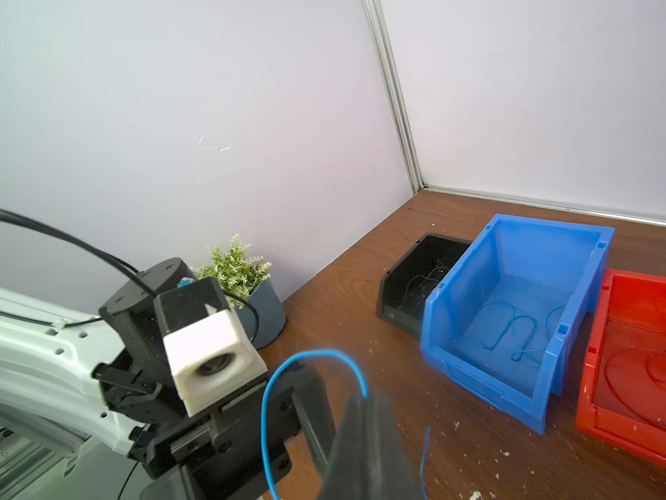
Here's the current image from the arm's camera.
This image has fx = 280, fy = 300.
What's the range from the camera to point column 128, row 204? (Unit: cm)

55.8 centimeters, roughly.

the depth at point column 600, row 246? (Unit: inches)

12.9 inches from the camera.

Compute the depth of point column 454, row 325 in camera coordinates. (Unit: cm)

It's about 41.4 centimeters away.

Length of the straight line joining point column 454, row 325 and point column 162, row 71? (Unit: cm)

Somewhere around 65.0 centimeters.

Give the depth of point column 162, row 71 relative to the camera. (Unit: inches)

It's about 21.0 inches away.

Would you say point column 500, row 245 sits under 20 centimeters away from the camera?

No

